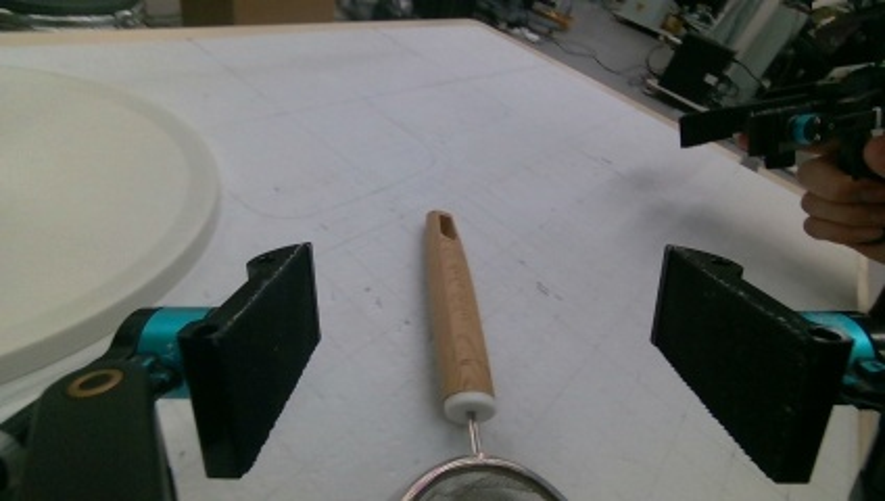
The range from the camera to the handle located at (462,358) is 18 cm.
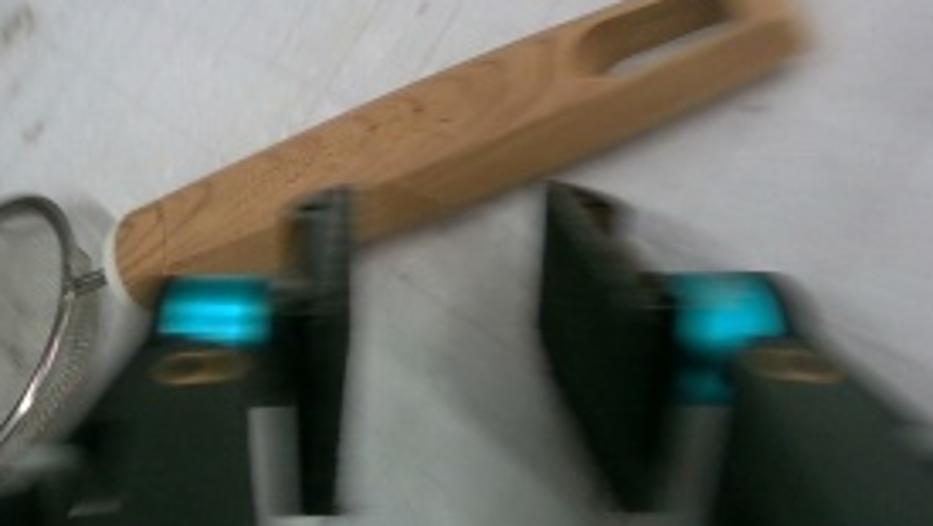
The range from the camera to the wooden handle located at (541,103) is 11 cm.
